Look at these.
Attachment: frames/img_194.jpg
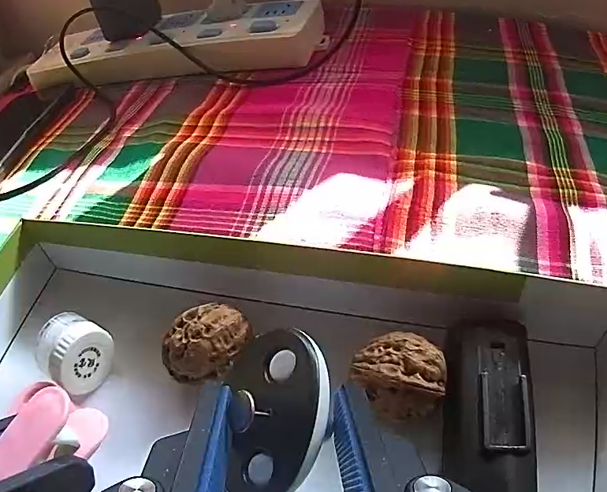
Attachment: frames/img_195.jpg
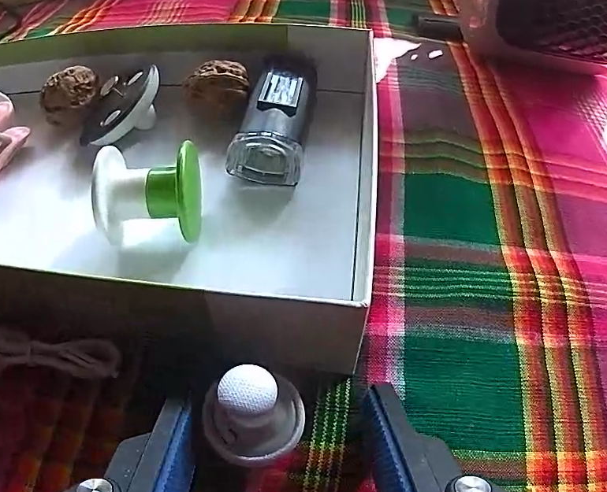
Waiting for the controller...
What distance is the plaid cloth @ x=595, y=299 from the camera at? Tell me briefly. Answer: Around 15 cm.
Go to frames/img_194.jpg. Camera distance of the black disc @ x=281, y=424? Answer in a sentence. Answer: The depth is 11 cm.
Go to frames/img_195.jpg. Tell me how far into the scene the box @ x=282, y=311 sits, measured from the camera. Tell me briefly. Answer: 11 cm.
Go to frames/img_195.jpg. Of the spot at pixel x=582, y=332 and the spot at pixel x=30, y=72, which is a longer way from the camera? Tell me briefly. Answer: Looks like the spot at pixel x=30, y=72.
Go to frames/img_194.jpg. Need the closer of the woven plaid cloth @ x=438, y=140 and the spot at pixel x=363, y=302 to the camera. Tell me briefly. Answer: The spot at pixel x=363, y=302, I think.
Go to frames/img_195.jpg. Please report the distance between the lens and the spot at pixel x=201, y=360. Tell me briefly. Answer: 13 cm from the camera.
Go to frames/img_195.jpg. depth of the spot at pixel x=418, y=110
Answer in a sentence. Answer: I'd estimate 22 cm.
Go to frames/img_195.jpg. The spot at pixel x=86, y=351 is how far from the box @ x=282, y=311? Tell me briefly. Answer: About 6 cm, straight-line.
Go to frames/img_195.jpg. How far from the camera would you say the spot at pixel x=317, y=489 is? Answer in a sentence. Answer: It's 11 cm away.
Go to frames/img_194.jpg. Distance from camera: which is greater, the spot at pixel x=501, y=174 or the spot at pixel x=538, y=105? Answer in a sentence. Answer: The more distant is the spot at pixel x=538, y=105.
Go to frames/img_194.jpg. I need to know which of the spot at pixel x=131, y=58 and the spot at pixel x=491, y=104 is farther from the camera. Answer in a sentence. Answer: That would be the spot at pixel x=131, y=58.
